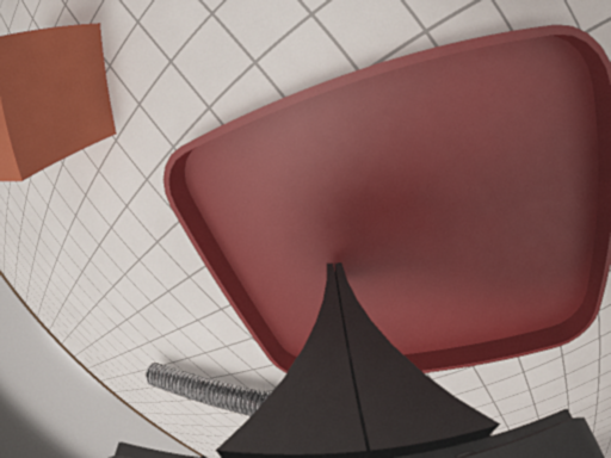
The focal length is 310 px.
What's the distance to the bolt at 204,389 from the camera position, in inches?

~7.2 inches.

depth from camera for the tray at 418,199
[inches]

~3.9 inches.

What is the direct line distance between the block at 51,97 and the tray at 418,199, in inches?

~5.4 inches.

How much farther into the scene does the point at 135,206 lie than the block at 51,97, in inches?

~2.2 inches.

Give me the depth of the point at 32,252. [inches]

~8.1 inches.

